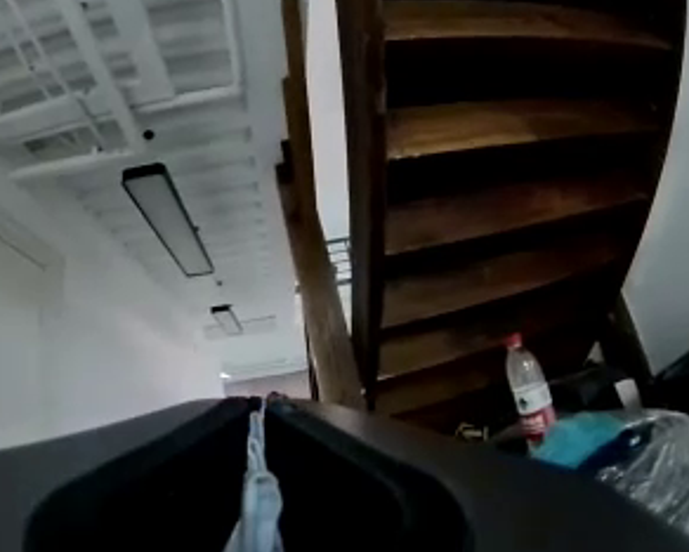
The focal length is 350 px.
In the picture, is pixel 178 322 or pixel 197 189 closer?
pixel 197 189

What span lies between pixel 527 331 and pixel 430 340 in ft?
1.41

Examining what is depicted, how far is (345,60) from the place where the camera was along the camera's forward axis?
78.6 centimetres

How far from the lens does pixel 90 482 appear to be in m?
0.05

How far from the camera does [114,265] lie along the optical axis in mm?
2150

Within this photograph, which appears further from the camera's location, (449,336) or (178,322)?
(178,322)

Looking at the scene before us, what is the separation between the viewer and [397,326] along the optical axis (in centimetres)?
119.1

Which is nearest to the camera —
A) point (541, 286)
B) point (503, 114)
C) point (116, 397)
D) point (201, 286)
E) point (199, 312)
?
point (503, 114)

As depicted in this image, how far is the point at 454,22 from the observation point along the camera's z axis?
71.9cm

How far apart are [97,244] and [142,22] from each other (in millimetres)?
1635

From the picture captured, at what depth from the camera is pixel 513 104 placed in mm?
960

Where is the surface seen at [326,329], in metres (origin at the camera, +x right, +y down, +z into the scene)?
(-0.065, 0.206, 1.396)

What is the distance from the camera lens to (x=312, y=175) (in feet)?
4.06

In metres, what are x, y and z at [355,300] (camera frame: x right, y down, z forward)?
(0.037, 0.084, 1.234)

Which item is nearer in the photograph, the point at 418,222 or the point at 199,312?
the point at 418,222

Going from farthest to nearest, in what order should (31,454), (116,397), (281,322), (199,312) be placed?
(281,322)
(199,312)
(116,397)
(31,454)

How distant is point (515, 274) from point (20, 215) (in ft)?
6.73

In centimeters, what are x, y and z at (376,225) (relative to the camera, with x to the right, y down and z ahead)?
(8.4, -12.9, 92.7)

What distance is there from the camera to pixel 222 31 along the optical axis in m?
1.13

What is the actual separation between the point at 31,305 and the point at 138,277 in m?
1.45

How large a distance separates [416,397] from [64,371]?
163.9 centimetres

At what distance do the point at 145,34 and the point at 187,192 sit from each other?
49.69 inches

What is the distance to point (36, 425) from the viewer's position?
3.597 ft
